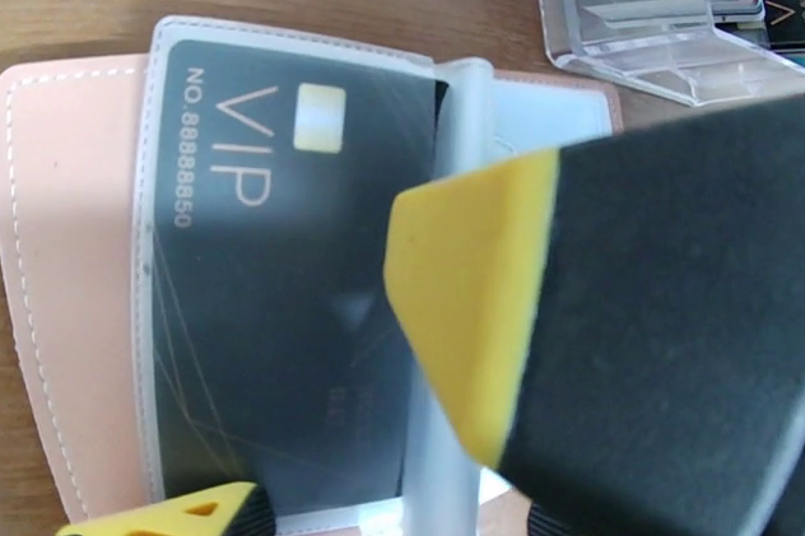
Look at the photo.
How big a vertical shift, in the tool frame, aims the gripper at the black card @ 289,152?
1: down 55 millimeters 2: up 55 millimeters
2
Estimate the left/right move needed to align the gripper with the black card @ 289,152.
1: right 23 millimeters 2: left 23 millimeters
2
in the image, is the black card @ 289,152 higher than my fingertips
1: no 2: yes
2
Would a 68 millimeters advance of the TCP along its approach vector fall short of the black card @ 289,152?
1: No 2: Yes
1
